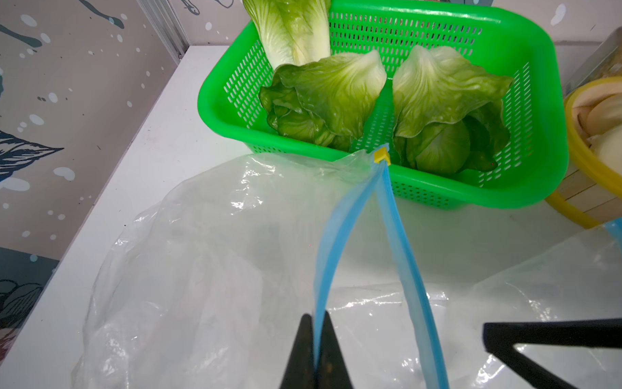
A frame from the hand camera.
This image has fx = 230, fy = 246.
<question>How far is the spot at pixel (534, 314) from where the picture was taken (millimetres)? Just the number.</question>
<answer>231</answer>
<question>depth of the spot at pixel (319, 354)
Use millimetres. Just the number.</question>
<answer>73</answer>
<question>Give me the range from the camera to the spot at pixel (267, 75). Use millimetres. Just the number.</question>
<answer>364</answer>
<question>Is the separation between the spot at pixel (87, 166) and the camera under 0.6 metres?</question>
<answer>Yes.</answer>
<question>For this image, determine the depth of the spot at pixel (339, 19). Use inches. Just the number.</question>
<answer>13.8</answer>
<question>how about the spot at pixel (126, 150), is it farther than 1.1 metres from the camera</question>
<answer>No.</answer>
